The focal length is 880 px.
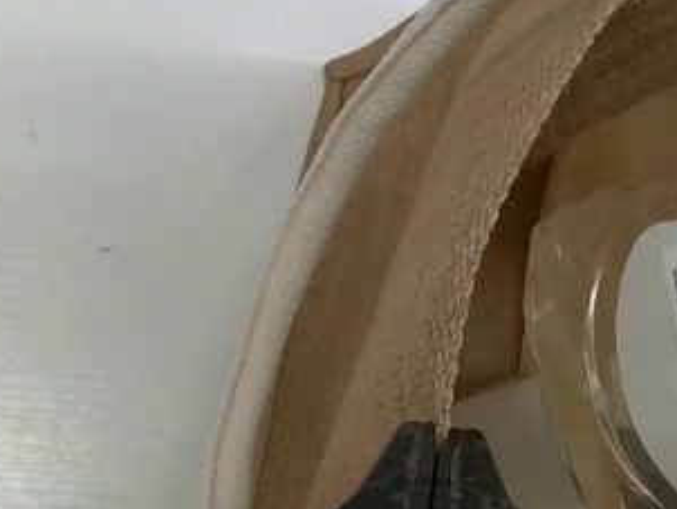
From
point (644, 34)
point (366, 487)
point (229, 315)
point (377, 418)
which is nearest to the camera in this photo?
point (366, 487)

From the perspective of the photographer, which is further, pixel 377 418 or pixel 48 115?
pixel 48 115

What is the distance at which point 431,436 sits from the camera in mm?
133

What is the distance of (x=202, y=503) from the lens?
14.33 inches

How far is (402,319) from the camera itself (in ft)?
0.528

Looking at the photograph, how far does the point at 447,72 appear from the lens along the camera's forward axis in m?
0.196

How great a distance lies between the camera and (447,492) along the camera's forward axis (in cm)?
10.7

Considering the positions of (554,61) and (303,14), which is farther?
(303,14)

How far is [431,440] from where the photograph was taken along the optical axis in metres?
0.132

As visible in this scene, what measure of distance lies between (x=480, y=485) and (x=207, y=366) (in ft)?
0.926

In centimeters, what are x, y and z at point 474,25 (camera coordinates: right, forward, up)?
(2.9, 18.8, 4.8)

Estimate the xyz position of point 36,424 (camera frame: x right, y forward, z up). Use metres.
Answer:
(-0.116, 0.357, -0.067)

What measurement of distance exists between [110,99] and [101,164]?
30 millimetres

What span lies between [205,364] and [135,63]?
5.35 inches

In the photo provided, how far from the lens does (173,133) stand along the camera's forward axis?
0.407 meters

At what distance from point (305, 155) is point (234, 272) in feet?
0.219

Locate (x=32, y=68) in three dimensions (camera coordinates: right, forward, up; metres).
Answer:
(-0.125, 0.397, 0.076)

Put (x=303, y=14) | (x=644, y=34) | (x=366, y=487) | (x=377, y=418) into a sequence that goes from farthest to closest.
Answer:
(x=303, y=14) → (x=644, y=34) → (x=377, y=418) → (x=366, y=487)

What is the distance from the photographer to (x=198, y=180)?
403 millimetres

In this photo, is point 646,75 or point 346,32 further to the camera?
point 346,32

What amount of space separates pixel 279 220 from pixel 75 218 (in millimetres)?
85

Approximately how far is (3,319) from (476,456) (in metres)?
0.285

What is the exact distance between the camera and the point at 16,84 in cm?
39.3
